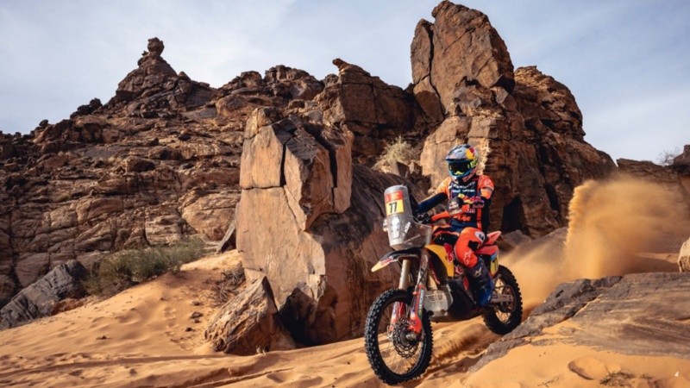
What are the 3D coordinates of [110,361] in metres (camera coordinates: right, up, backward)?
(-3.20, -2.29, -5.93)

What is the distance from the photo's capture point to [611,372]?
2635 millimetres

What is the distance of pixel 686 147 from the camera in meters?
19.8

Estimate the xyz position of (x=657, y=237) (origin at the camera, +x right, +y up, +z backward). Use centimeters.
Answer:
(632, -88, -877)

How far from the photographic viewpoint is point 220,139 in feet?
109

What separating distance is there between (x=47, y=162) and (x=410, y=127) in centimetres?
2485

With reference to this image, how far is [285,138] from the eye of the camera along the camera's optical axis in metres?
8.52

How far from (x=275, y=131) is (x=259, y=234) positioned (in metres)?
2.09

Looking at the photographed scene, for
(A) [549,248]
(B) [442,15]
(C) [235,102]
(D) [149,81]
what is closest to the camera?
(A) [549,248]

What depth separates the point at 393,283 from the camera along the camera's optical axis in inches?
321

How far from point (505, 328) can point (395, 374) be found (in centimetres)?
180

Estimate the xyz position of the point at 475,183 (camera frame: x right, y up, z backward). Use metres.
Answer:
(1.42, 0.12, -4.72)

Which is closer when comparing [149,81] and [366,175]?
[366,175]

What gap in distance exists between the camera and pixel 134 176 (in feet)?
83.6

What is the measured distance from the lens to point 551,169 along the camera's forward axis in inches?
788

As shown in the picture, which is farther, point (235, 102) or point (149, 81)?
point (149, 81)

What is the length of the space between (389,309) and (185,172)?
2298 centimetres

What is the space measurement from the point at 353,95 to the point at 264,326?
25446 millimetres

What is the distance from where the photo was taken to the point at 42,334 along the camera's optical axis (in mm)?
7598

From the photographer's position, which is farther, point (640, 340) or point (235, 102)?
point (235, 102)

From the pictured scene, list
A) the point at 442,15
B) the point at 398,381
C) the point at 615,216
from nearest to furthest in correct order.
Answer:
the point at 398,381
the point at 615,216
the point at 442,15

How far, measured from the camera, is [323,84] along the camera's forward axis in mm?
46531

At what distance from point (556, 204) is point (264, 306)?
16.4 m
